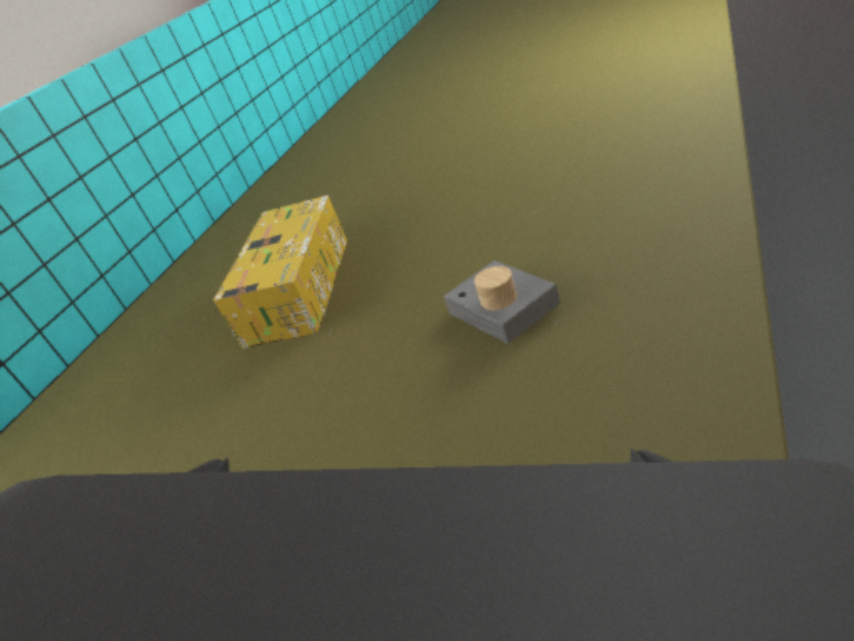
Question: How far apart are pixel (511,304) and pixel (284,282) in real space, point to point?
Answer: 7.6 inches

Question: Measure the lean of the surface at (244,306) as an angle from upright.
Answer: 0°

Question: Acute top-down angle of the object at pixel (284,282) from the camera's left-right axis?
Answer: 87°

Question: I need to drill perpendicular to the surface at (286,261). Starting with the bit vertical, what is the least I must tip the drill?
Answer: 0°

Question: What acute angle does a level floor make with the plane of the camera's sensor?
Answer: 56°

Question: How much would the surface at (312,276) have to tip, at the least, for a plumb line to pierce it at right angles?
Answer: 90°

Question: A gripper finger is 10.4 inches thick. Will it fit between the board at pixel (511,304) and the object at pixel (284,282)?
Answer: No

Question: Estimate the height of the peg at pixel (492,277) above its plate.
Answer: 0.8 inches

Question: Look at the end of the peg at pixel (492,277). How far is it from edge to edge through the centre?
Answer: 1.1 inches

